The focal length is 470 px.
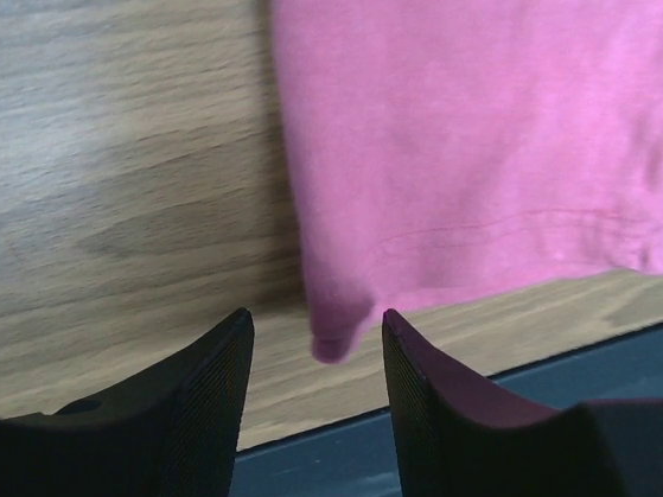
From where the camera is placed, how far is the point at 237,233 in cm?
14.1

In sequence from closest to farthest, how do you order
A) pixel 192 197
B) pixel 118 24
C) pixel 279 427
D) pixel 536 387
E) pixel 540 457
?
pixel 540 457
pixel 118 24
pixel 192 197
pixel 279 427
pixel 536 387

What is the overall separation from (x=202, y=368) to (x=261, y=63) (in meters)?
0.075

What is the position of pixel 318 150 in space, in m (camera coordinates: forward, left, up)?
(0.133, 0.004, 0.028)

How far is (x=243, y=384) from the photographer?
0.435 ft

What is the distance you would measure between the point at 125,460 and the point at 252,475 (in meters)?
0.164

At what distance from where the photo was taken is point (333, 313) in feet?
0.514

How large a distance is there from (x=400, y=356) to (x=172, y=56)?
0.293 feet

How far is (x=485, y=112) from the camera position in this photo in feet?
0.464

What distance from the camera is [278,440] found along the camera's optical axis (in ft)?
0.657

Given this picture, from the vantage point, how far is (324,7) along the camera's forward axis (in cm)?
11.4

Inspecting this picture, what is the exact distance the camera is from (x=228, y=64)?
115 millimetres

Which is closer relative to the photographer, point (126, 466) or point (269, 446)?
point (126, 466)

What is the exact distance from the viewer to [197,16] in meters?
0.108

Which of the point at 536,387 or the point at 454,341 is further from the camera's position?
the point at 536,387

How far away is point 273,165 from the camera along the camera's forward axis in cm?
13.2

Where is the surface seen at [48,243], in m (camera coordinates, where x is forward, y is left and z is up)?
(0.126, 0.078, 0.001)

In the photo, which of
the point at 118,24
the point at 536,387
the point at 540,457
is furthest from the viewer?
the point at 536,387

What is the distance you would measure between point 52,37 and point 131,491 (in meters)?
0.096

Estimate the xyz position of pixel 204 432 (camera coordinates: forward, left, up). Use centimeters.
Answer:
(9.4, 2.6, -3.8)

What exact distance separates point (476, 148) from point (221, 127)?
0.258 feet

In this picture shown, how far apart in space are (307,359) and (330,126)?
0.090 metres

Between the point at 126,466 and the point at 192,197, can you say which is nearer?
the point at 126,466
